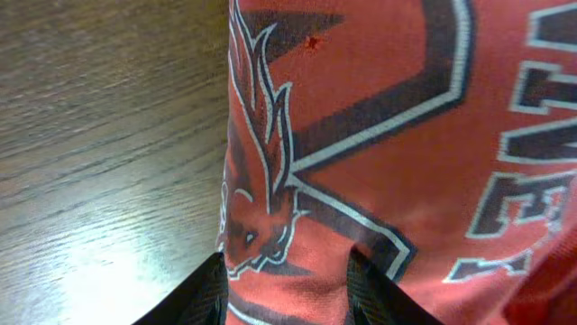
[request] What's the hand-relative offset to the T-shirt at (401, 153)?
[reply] That's 32 millimeters right, 39 millimeters up and 3 millimeters forward.
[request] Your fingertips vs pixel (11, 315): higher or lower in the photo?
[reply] In the photo, the fingertips appear higher than pixel (11, 315).
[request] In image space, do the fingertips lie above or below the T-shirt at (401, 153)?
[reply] The fingertips appear below the T-shirt at (401, 153) in the image.
